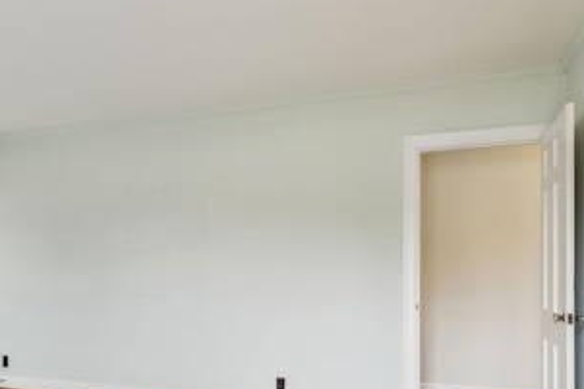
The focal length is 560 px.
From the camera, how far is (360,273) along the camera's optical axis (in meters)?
4.27

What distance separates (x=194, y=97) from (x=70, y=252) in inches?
74.9

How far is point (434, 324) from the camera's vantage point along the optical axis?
5416mm

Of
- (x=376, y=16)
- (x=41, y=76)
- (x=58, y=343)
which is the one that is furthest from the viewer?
(x=58, y=343)

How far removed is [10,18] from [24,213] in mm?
2703

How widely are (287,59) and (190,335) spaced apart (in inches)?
92.3

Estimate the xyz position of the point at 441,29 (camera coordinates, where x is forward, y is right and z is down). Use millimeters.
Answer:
(3441, 808, -893)

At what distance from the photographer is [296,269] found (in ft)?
14.4

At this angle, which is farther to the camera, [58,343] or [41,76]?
[58,343]

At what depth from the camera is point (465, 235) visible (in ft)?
18.0

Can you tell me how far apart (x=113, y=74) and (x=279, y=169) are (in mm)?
1469

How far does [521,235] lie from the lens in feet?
17.5

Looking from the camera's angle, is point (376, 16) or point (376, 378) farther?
point (376, 378)

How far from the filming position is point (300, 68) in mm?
3934

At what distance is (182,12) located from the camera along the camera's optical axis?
303cm

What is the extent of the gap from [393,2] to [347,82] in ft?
3.87

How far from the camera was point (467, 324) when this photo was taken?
5324 millimetres

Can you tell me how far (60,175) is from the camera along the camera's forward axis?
5.11m

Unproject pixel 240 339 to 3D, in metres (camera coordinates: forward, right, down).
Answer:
(4.45, -0.43, 1.19)

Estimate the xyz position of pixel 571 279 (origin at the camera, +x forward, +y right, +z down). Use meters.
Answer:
(3.19, 1.47, 0.48)

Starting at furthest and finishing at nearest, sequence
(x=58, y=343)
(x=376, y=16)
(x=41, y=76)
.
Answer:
(x=58, y=343) → (x=41, y=76) → (x=376, y=16)

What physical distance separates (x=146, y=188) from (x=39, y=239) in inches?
48.9

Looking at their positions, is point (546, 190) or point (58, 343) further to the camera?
point (58, 343)
